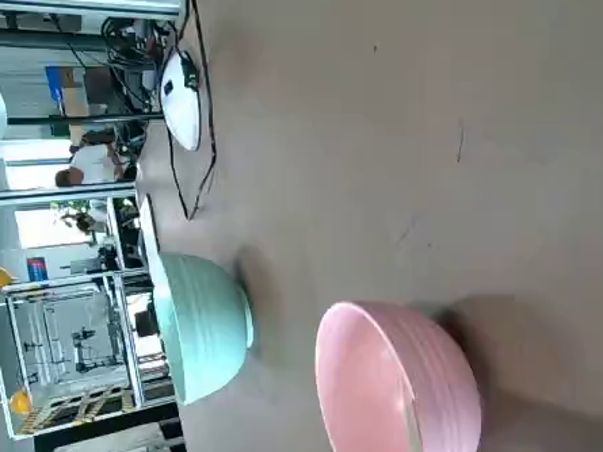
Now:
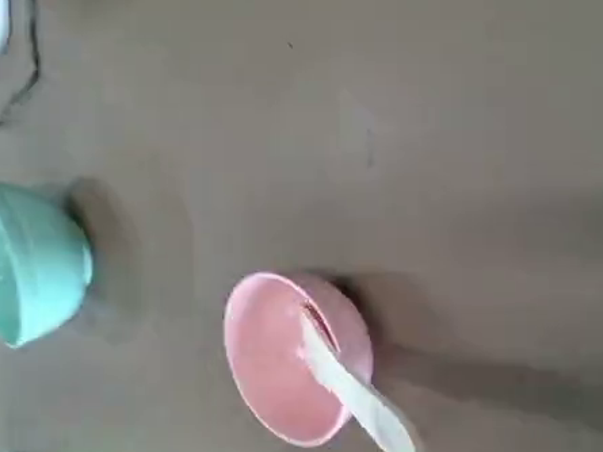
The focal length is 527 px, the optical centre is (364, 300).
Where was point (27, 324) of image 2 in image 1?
[190, 381]
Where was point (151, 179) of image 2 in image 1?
[284, 232]
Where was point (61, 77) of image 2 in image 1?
[227, 156]
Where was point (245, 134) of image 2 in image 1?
[346, 162]
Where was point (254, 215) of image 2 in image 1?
[359, 250]
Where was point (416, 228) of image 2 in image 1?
[518, 226]
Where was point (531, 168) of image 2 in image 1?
out of view
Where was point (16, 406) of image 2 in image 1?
out of view
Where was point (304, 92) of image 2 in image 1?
[389, 95]
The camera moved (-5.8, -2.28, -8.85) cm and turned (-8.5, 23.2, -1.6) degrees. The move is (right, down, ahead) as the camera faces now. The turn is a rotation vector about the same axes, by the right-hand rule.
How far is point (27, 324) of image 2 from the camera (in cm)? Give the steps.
Match in image 1: (190, 381)
Lens distortion: small
With the camera's turn undone = (190, 381) rotated by (8.5, -23.2, 1.6) degrees = (-99, 302)
Shift in x = -99 − 27 = -126 px
Pixels from centre = -99 − 364 = -463 px
Depth = (focal length × move right − pixels from centre × move ahead) / shift = (527 × (-5.8) − (-463) × (-8.85)) / (-126) = (-3056.6 − 4097.55) / (-126) = -7154.15 / (-126) = 56.8 cm
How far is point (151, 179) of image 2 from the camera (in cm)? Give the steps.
Match in image 1: (284, 232)
Lens distortion: small
With the camera's turn undone = (284, 232) rotated by (8.5, -23.2, 1.6) degrees = (32, 125)
Shift in x = 32 − 151 = -119 px
Pixels from centre = 32 − 364 = -332 px
Depth = (focal length × move right − pixels from centre × move ahead) / shift = (527 × (-5.8) − (-332) × (-8.85)) / (-119) = (-3056.6 − 2938.2) / (-119) = -5994.8 / (-119) = 50.4 cm
